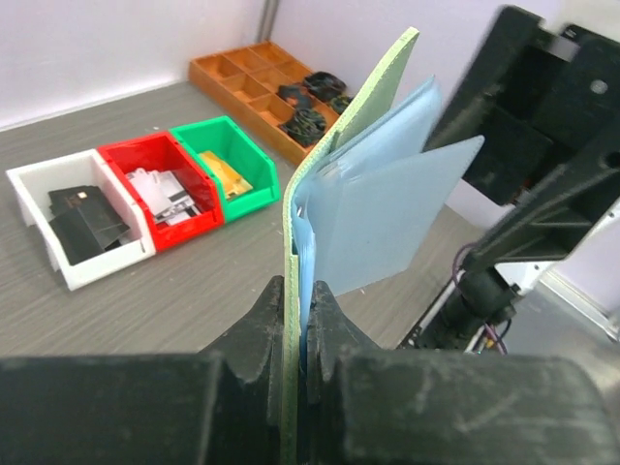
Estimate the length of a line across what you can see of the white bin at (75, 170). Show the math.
Physical size ≈ 12.0 cm
Edge pixels: (40, 231), (127, 192)
Size in the image = √((127 − 40)² + (231 − 192)²) = 95 px
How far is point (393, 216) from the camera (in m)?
0.165
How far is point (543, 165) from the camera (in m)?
0.232
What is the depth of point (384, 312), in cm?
68.7
